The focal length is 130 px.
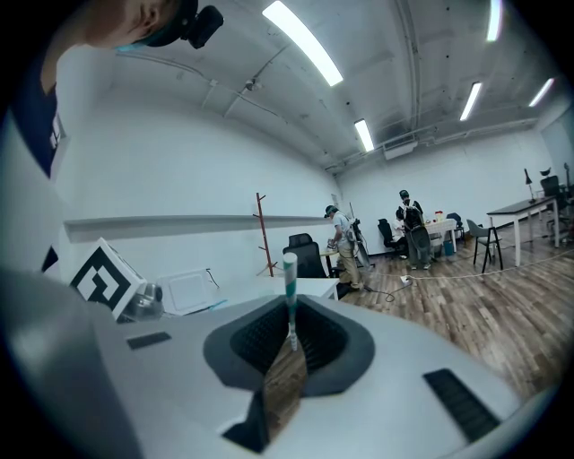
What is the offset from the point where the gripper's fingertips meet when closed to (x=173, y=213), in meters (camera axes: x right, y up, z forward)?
(-1.027, 0.175, 0.847)

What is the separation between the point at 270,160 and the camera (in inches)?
83.33

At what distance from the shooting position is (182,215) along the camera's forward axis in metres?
1.018

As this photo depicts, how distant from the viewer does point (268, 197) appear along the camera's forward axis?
190.4cm

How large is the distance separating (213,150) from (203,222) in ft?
2.884

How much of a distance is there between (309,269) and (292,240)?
43.7 cm

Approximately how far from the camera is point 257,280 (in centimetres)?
125.1

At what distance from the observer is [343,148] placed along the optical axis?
3276mm

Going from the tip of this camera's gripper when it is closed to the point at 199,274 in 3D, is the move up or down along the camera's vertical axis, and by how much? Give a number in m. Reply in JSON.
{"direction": "down", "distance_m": 0.222}

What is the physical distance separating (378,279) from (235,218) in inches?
102.84

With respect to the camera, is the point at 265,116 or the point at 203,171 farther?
the point at 265,116

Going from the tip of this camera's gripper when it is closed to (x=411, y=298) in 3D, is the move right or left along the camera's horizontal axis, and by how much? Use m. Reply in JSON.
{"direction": "right", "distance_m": 1.514}

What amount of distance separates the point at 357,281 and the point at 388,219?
253.7 centimetres

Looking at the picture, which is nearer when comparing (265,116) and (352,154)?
(265,116)

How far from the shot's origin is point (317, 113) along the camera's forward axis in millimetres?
2107

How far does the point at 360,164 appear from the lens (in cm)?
396.7

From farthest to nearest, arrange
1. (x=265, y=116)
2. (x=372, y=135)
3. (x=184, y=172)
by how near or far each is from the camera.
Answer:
(x=372, y=135) > (x=265, y=116) > (x=184, y=172)

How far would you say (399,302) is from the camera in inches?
51.64

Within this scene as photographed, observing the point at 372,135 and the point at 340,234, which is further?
the point at 372,135

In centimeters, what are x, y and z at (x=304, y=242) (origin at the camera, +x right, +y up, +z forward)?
(16.6, -20.2, 183.7)

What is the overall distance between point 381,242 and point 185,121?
4.961 meters

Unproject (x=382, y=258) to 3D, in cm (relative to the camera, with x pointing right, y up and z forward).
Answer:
(254.3, -87.2, 337.0)

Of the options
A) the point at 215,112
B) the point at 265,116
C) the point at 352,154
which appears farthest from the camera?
the point at 352,154

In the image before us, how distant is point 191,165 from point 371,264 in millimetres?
4064

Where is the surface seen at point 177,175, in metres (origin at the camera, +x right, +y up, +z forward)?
(-1.097, 0.501, 1.012)

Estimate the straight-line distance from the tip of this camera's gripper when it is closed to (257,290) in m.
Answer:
0.959

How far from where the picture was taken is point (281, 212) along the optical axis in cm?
204.4
